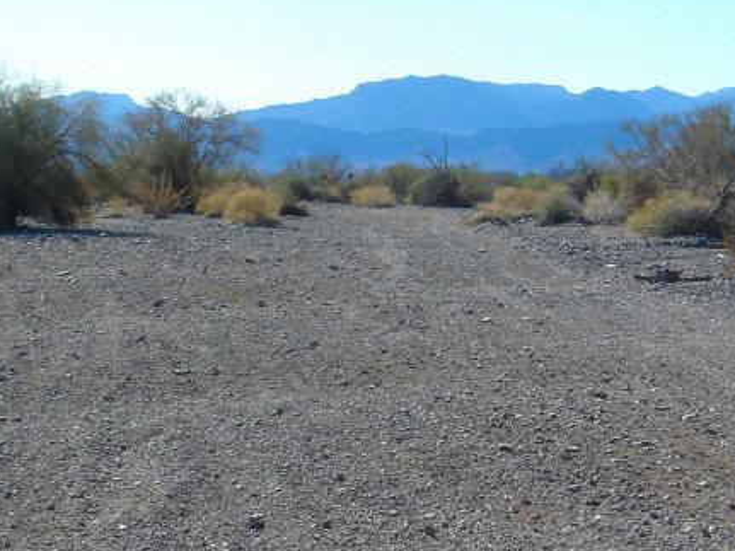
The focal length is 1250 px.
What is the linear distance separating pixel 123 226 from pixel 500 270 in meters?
15.1

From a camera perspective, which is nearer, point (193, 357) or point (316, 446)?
point (316, 446)

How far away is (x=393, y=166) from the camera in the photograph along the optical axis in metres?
62.3

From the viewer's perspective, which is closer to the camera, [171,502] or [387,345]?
[171,502]

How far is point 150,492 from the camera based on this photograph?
827cm

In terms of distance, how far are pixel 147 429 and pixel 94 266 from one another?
40.3ft

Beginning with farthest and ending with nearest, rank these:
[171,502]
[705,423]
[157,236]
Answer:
[157,236], [705,423], [171,502]

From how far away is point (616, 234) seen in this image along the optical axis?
1240 inches

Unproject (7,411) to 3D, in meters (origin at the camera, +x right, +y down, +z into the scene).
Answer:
(-3.01, 1.14, 10.57)

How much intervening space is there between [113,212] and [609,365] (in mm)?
31079

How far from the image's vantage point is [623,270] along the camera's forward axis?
72.0ft

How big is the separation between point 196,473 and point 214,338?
5426 mm

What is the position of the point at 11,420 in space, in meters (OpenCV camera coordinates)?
(-2.90, 1.18, 10.28)

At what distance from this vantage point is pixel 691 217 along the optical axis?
29.2m

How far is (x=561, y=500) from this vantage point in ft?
25.9

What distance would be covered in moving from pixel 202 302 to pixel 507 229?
18284 mm

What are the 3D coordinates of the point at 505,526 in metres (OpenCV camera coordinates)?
(0.83, 1.51, 7.47)

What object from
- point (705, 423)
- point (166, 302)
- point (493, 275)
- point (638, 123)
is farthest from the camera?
point (638, 123)

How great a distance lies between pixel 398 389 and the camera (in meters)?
11.2

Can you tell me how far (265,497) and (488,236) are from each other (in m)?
23.8

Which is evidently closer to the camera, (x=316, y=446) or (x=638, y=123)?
(x=316, y=446)

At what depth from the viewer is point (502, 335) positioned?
1420 cm

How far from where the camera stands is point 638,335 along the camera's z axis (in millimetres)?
14302
